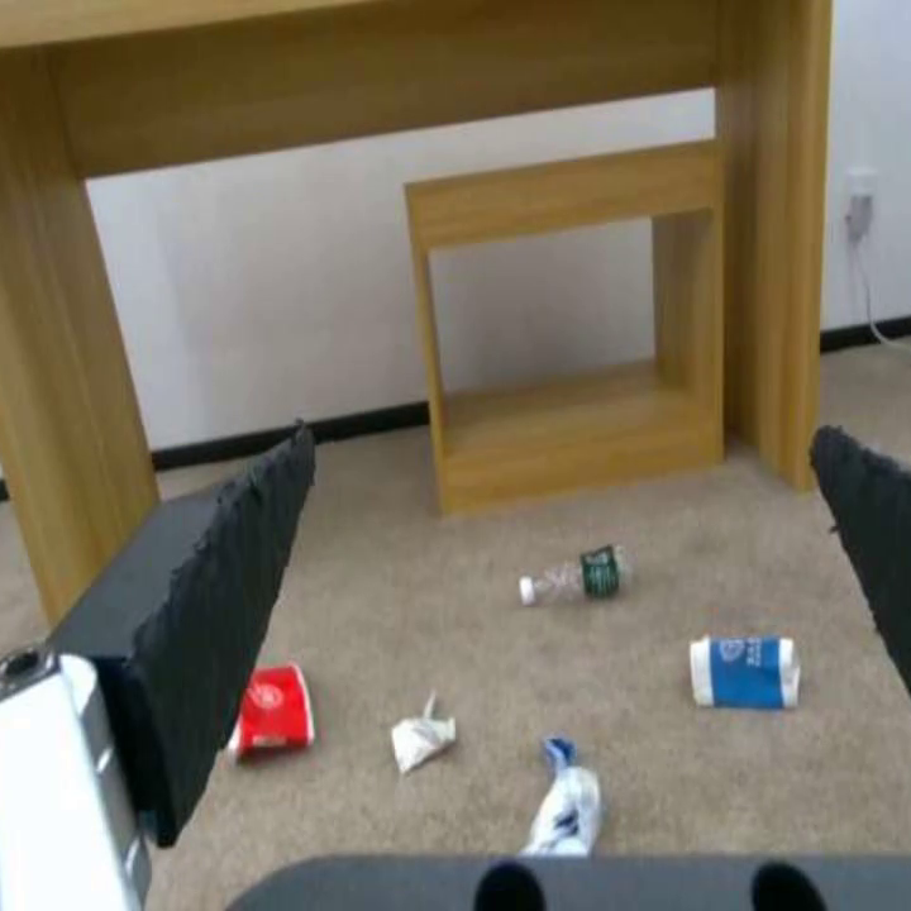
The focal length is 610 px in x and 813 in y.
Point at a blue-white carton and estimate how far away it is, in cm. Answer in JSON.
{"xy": [743, 672], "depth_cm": 70.3}
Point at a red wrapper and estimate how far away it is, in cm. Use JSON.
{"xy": [273, 709], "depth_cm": 75.2}
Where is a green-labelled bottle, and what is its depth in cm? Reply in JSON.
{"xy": [578, 575], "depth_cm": 91.1}
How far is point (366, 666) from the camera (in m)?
0.855
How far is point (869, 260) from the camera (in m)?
1.675
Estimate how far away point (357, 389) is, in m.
1.603
